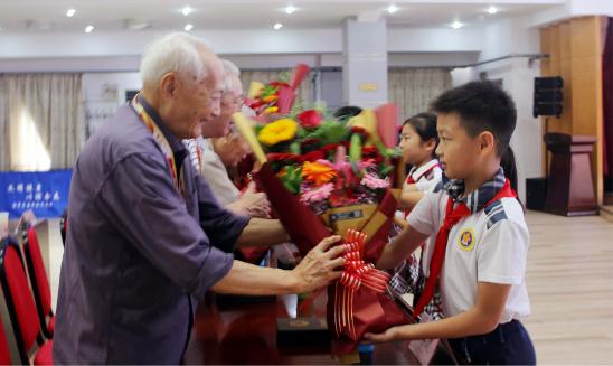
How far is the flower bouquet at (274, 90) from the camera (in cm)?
200.4
